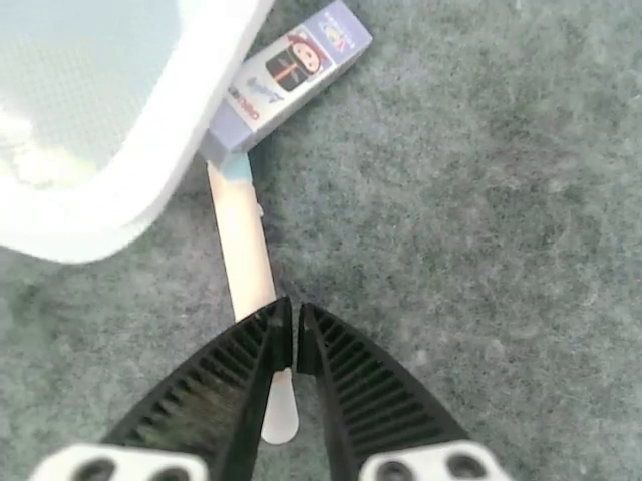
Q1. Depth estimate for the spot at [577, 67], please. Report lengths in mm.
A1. 156 millimetres

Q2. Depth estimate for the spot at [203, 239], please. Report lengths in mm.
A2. 141 millimetres

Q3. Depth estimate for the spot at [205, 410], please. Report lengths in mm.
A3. 84 millimetres

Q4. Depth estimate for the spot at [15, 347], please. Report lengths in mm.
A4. 133 millimetres

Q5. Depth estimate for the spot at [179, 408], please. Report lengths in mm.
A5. 84 millimetres

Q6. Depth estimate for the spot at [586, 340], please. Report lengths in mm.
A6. 146 millimetres

